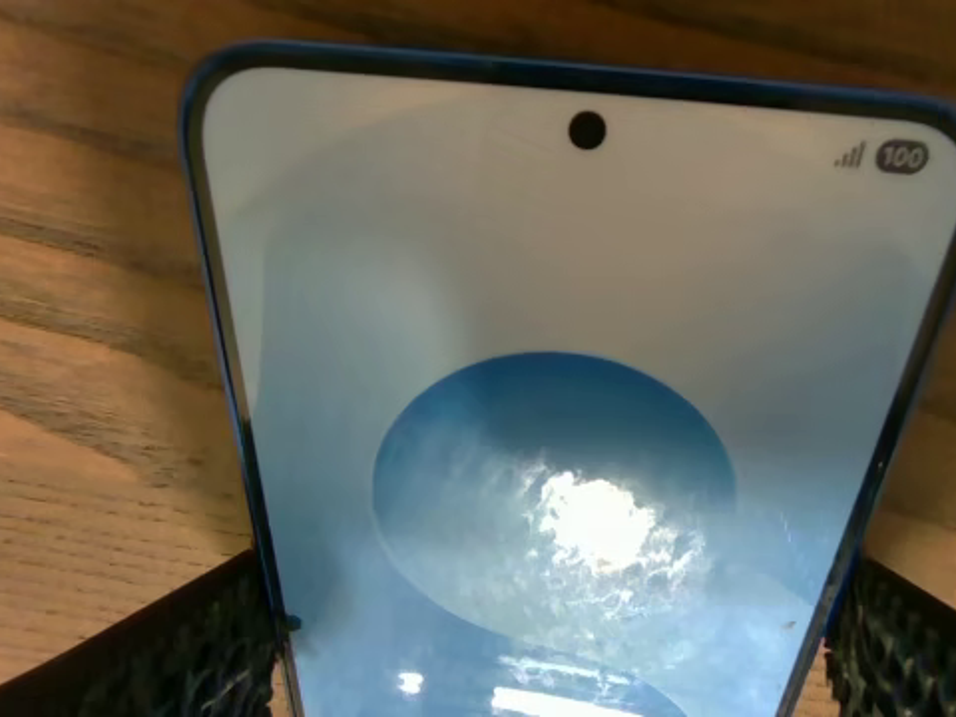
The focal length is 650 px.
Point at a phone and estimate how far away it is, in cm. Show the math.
Pixel: (576, 337)
Edge pixels: (226, 379), (921, 379)
Apparent size = 921 - 226 = 695 px
Real size: about 7.9 cm
Distance from the camera = focal length * real size / apparent size = 650 * 7.9 / 695 = 7.4 cm
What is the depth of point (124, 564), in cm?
9.6
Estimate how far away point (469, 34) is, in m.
0.06
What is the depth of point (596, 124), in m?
0.06
